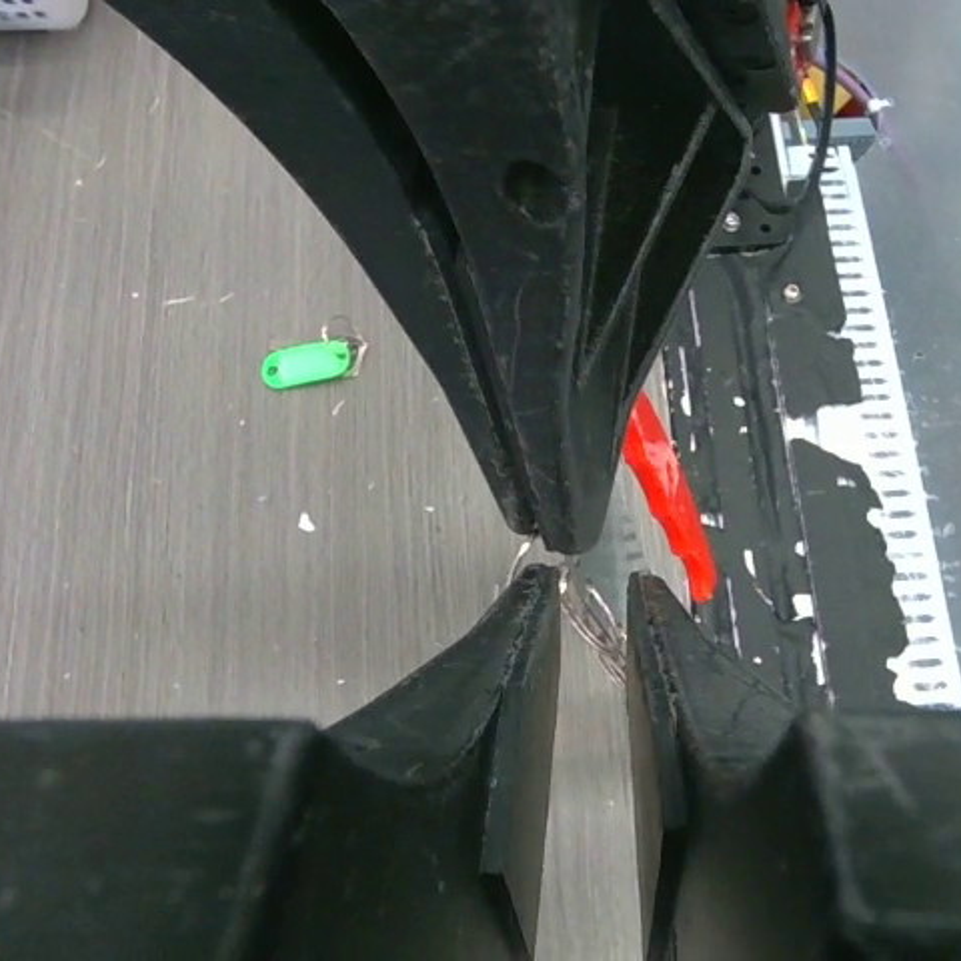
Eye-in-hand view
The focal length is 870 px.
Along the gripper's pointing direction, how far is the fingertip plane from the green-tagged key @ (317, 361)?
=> 26.8 centimeters in the pointing direction.
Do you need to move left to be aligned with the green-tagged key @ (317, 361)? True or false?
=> true
